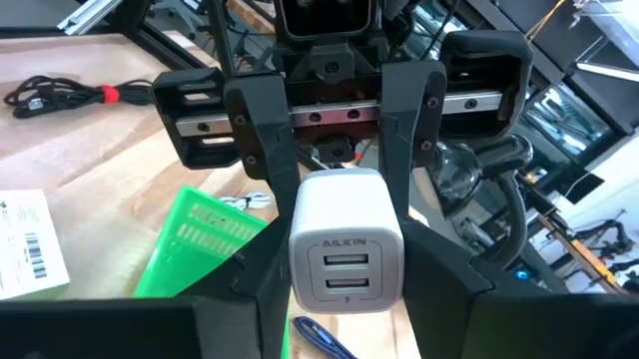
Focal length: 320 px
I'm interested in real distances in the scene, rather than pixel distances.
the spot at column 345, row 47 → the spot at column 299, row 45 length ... 0.025 m
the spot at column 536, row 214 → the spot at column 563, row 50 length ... 1.934 m
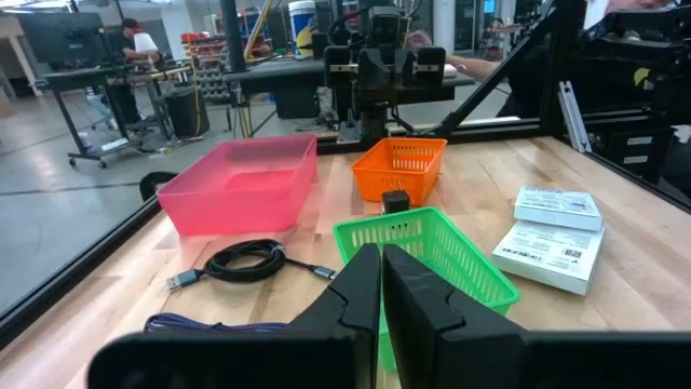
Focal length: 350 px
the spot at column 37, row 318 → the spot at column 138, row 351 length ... 0.397 m
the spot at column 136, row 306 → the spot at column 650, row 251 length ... 0.452 m
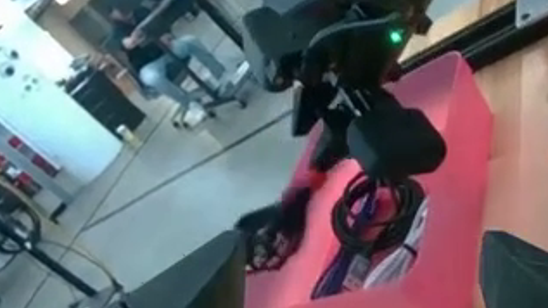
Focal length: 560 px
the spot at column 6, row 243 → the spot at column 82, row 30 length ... 2.467 m
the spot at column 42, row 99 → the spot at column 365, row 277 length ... 4.929 m
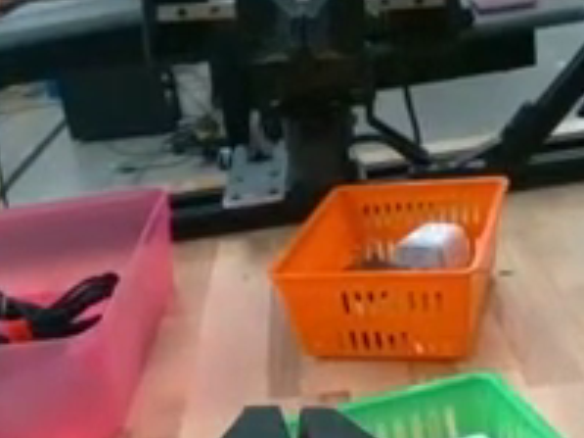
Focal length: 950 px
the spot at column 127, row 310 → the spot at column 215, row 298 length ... 0.081 m
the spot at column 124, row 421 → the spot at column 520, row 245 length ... 0.224 m
